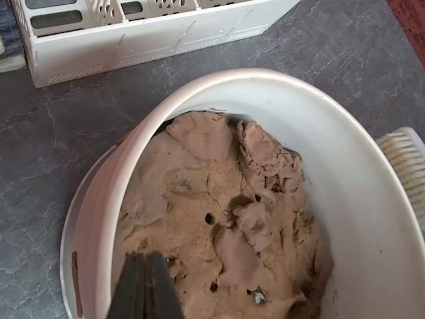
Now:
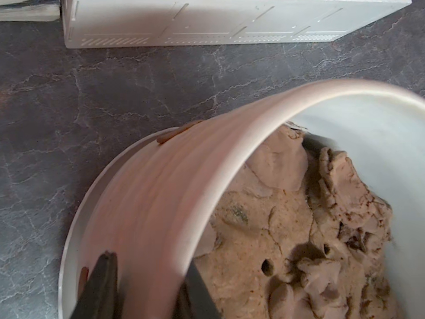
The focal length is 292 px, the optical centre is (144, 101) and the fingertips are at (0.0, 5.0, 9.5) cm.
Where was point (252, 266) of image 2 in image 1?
[197, 219]
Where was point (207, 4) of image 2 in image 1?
[140, 31]
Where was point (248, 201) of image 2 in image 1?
[189, 174]
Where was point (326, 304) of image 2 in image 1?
[255, 235]
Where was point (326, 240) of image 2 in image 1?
[256, 191]
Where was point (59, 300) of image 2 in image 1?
[63, 296]
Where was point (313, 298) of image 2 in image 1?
[246, 233]
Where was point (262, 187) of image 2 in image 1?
[198, 161]
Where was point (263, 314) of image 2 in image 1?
[210, 251]
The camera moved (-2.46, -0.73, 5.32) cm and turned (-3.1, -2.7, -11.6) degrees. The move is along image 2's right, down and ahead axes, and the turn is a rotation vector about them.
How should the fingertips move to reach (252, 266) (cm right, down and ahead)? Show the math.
In image 1: (197, 219)
Lens distortion: small
Without the rotation = (197, 219) rotated by (3.1, 2.7, 11.6) degrees = (187, 211)
Parallax in x = 187 - 252 = -65 px
Pixels from centre = 187 - 144 = 43 px
Depth = (focal length * move right - pixels from centre * move ahead) / parallax = (292 * (-2.46) - 43 * 5.32) / (-65) = (-718.32 - 228.76) / (-65) = -947.08 / (-65) = 14.6 cm
Right of the camera ≈ 5.4 cm
Down from the camera ≈ 7.7 cm
From the fingertips = (right, down, depth) - fingertips = (5.4, 7.7, 14.6) - (0.0, 5.0, 9.5) = (5.4, 2.7, 5.1) cm
Between the fingers? no
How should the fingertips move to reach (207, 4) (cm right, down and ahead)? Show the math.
In image 1: (140, 31)
Lens distortion: small
Without the rotation = (140, 31) rotated by (3.1, 2.7, 11.6) degrees = (170, 16)
Parallax in x = 170 - 207 = -37 px
Pixels from centre = 170 - 144 = 26 px
Depth = (focal length * move right - pixels from centre * move ahead) / parallax = (292 * (-2.46) - 26 * 5.32) / (-37) = (-718.32 - 138.32) / (-37) = -856.64 / (-37) = 23.2 cm
Right of the camera ≈ 4.9 cm
Down from the camera ≈ -7.1 cm
From the fingertips = (right, down, depth) - fingertips = (4.9, -7.1, 23.2) - (0.0, 5.0, 9.5) = (4.9, -12.1, 13.7) cm
Between the fingers? no
